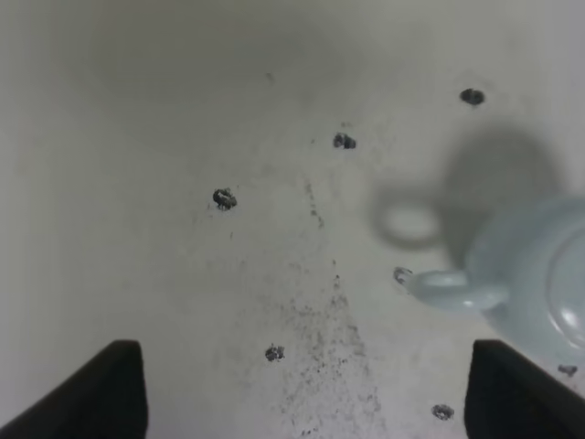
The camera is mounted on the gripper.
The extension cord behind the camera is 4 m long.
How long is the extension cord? The extension cord is 4 m long.
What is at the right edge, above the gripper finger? A pale blue vessel with a handle
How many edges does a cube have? Twelve edges
Estimate how far from the lens the surface at [183, 188] is. (in mm) 267 millimeters
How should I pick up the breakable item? Grip it gently and steadily, and avoid knocking it against anything.
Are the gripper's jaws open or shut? Open
The surface at [267, 117] or the point at pixel [539, 284]: which one is nearer the camera? The point at pixel [539, 284]
Can you tell how far the surface at [148, 269] is from the camera (mm)? 264 millimeters
Please tell me the depth of the surface at [217, 362] as seen from the camera. (in mm) 269 millimeters
